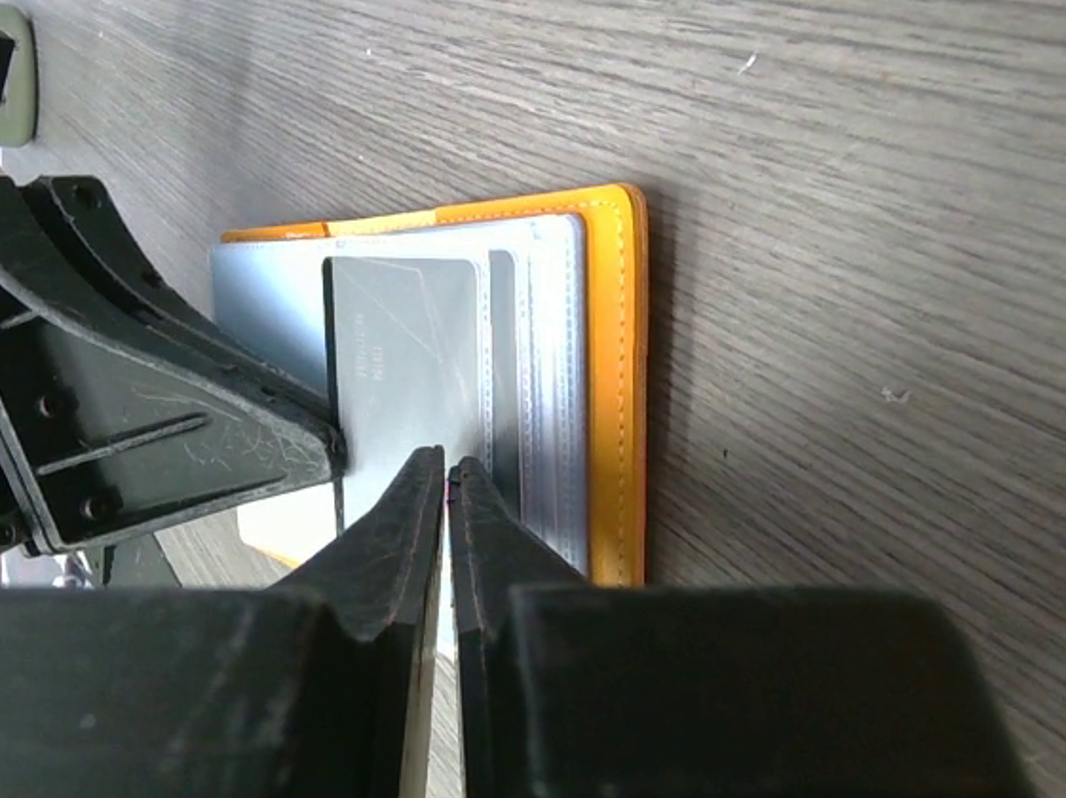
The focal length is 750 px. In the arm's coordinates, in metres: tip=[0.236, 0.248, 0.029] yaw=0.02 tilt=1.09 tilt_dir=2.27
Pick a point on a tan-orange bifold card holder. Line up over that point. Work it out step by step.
Tan-orange bifold card holder: pixel (612, 209)
Where the gripper would land: (446, 474)
Gap right in the picture ~ 0.035 m
Gap up in the picture ~ 0.050 m
Picture right, in the arm's axes = (cos(yaw), sin(yaw)) = (cos(0.02), sin(0.02)) = (1.000, 0.020)
Picture up, in the arm's axes = (-sin(yaw), cos(yaw)) = (-0.020, 1.000)
Move = gap right * picture right + gap up * picture up = 0.035 * (1.000, 0.020) + 0.050 * (-0.020, 1.000) = (0.034, 0.051) m
Goal = tip + move = (0.236, 0.248) + (0.034, 0.051) = (0.270, 0.299) m
Distance to move = sqrt(0.034**2 + 0.051**2) = 0.061 m
Lined up before the move (within 0.02 m)? 0.061 >= 0.02, so no
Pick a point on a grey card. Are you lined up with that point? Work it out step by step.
Grey card: pixel (409, 327)
Where the gripper would land: (446, 474)
Gap right in the picture ~ -0.017 m
Gap up in the picture ~ 0.029 m
Picture right, in the arm's axes = (cos(yaw), sin(yaw)) = (cos(0.02), sin(0.02)) = (1.000, 0.020)
Picture up, in the arm's axes = (-sin(yaw), cos(yaw)) = (-0.020, 1.000)
Move = gap right * picture right + gap up * picture up = -0.017 * (1.000, 0.020) + 0.029 * (-0.020, 1.000) = (-0.018, 0.029) m
Goal = tip + move = (0.236, 0.248) + (-0.018, 0.029) = (0.218, 0.277) m
Distance to move = sqrt((-0.018)**2 + 0.029**2) = 0.034 m
Lined up (within 0.02 m)? 0.034 >= 0.02, so no
